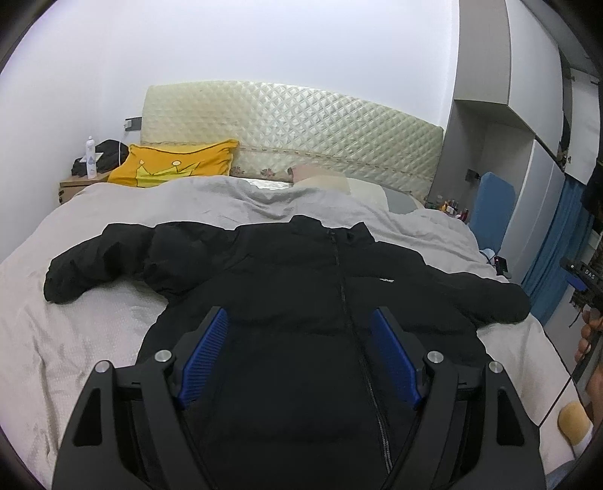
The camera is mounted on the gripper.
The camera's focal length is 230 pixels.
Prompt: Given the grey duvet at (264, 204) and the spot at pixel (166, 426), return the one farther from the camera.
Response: grey duvet at (264, 204)

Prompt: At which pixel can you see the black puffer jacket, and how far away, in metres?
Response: (302, 302), 0.36 m

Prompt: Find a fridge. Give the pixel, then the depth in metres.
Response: Not in the image.

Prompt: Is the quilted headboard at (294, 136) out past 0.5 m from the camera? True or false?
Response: True.

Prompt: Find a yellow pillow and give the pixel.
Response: (177, 168)

